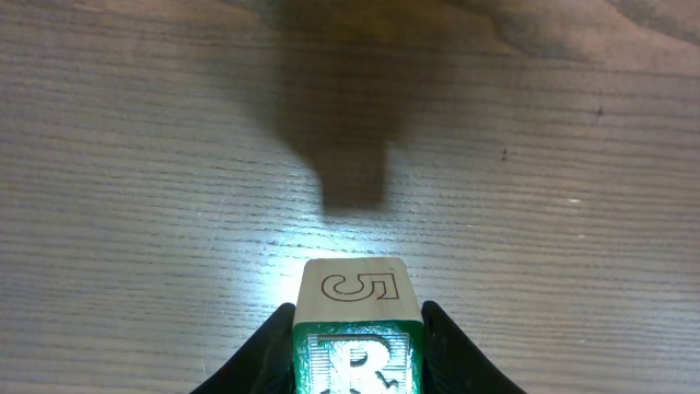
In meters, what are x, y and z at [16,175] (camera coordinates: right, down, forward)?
(-0.123, -0.008, 0.129)

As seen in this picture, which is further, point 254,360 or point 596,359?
point 596,359

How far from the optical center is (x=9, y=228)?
5.34 inches

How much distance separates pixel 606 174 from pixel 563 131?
0.028 metres

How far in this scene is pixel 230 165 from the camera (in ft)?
0.434

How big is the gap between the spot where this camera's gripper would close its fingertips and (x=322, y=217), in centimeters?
5.4

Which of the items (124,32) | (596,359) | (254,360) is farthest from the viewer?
(596,359)

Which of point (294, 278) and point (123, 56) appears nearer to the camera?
point (123, 56)

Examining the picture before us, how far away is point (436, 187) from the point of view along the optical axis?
5.52 inches

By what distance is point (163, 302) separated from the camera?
0.151m

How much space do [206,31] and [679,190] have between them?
0.194 meters

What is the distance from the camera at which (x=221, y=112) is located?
12.6 cm

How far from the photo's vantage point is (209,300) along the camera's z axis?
0.152 meters

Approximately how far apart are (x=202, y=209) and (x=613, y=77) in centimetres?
16.2

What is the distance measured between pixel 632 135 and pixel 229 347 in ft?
0.627

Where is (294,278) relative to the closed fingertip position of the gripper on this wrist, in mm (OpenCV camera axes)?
(-24, 0, 55)

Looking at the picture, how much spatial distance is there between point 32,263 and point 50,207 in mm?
27

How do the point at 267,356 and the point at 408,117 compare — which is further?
the point at 408,117

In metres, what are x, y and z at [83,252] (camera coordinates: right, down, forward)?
(-0.108, 0.022, 0.141)

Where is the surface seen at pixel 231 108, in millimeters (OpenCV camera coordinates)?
(-43, -31, 126)

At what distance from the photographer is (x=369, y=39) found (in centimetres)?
12.1

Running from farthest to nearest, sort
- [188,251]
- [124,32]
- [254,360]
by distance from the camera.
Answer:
1. [188,251]
2. [124,32]
3. [254,360]

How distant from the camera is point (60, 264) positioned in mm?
142

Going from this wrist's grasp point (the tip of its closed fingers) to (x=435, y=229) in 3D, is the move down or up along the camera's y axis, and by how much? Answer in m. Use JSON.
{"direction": "up", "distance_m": 0.021}

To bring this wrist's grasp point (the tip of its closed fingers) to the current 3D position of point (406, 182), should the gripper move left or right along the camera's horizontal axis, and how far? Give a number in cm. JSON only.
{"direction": "right", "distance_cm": 2.2}

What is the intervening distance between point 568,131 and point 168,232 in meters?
0.160

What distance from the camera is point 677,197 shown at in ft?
0.484
